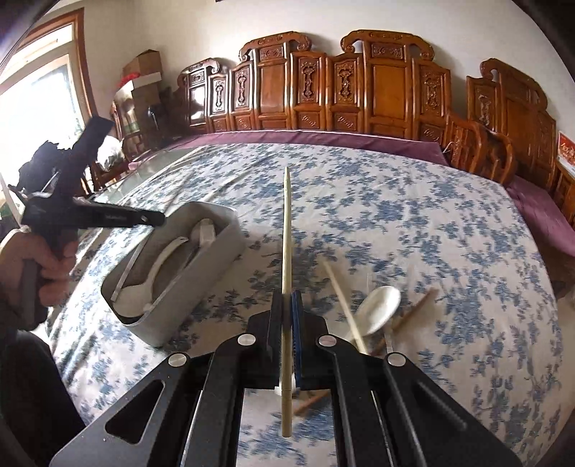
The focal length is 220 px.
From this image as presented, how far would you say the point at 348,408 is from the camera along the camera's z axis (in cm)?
4.7

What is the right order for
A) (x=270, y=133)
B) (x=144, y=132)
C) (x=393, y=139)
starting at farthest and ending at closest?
(x=144, y=132)
(x=270, y=133)
(x=393, y=139)

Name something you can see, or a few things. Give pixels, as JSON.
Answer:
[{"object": "pale chopstick", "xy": [286, 230]}]

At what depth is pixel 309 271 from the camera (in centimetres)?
27.3

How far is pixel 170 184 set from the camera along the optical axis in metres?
0.55

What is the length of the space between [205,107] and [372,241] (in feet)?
5.71

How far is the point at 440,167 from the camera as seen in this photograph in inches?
18.11

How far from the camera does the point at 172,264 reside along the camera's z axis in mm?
308

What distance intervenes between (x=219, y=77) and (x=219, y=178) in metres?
1.35

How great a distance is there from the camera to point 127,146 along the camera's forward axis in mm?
1330

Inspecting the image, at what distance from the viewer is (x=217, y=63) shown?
3.891ft

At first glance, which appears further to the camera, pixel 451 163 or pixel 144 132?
pixel 144 132

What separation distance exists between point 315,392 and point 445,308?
173 mm

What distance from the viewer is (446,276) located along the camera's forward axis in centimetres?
23.3

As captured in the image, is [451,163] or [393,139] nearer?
[451,163]

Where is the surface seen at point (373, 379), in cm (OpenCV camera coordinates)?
(3.1, 4.9, 6.4)

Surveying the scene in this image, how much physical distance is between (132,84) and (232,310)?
6.878 ft

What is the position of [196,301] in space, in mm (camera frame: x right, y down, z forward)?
(-110, 72, 248)
